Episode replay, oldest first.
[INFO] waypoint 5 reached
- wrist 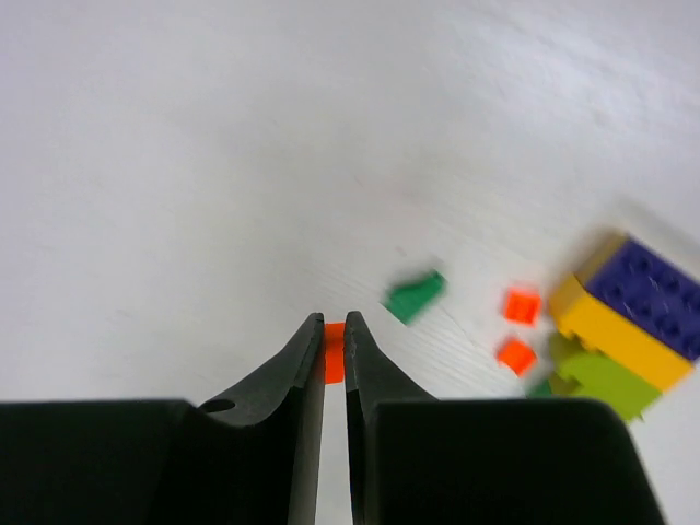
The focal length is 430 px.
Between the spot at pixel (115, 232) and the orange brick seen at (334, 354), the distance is 21.2cm.
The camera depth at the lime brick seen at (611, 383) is 21.2cm.
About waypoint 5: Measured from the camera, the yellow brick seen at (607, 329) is 20.4cm away.
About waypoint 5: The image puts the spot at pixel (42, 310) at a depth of 32.3cm.
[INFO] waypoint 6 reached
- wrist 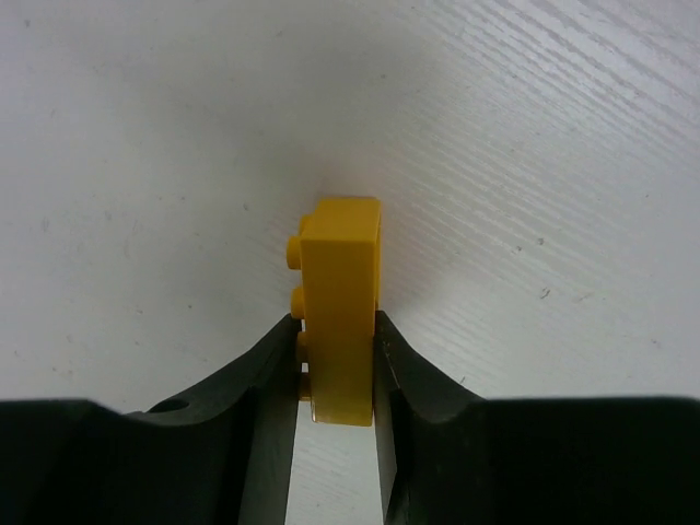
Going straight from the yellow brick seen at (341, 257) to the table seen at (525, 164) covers 6.2cm.
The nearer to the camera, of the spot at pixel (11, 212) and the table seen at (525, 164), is the table seen at (525, 164).
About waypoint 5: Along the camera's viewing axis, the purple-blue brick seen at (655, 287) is 19.6cm out.
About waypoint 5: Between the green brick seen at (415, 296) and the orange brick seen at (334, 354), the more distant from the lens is the green brick.
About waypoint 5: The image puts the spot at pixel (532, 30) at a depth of 19.7cm.
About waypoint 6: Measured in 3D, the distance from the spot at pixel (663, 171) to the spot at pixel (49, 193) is 19.3cm.
